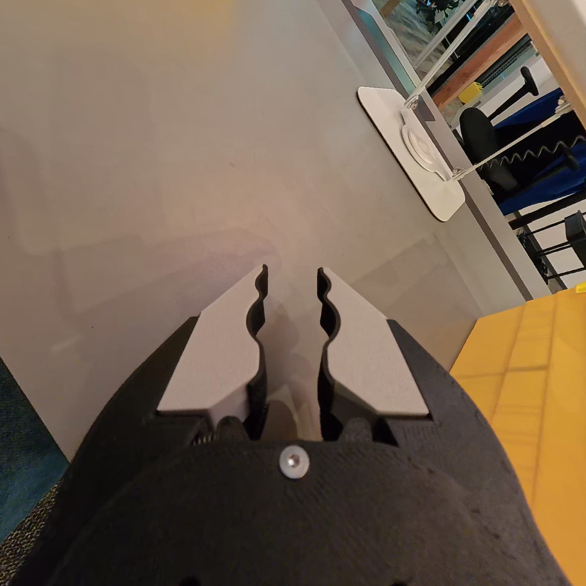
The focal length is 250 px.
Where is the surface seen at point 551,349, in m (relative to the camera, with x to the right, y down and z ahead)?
(0.193, 0.042, 0.184)

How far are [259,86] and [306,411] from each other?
28.2 centimetres

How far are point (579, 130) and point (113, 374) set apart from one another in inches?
92.02

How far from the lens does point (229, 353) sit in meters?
0.079

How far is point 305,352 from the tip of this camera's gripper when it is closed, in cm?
5.6

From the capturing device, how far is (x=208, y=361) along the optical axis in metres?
0.076

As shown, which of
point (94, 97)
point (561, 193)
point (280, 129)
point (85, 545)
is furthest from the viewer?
point (561, 193)

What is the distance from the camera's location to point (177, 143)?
16.4 cm

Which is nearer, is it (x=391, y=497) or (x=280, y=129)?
(x=391, y=497)

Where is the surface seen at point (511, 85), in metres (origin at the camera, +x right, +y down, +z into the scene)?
(2.424, -2.302, 2.725)

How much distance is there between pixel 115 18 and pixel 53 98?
0.306ft

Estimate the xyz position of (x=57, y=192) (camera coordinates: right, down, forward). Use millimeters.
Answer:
(-114, -49, 119)

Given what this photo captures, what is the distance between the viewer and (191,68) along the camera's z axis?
192 millimetres

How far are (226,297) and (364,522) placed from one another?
0.084 m

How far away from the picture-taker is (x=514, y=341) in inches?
8.74

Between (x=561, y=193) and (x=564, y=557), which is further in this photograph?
(x=561, y=193)

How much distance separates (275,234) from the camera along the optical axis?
18.3 cm

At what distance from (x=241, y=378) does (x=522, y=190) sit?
2.108 m

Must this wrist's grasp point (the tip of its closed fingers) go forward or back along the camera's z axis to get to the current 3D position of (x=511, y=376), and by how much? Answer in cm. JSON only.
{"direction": "forward", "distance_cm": 3.1}

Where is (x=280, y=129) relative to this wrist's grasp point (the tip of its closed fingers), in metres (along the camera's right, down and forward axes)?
(-0.012, -0.137, 0.075)

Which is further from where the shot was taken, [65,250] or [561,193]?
[561,193]

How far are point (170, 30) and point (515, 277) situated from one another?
60.1cm

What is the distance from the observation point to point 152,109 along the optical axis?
16.2 cm

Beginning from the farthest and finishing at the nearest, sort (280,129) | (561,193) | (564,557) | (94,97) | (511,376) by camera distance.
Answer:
(561,193), (280,129), (511,376), (94,97), (564,557)

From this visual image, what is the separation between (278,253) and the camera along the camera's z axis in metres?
0.179

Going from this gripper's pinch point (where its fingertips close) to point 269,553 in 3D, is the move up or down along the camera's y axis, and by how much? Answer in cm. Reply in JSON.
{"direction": "down", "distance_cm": 5.6}

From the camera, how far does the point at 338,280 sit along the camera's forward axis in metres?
0.118
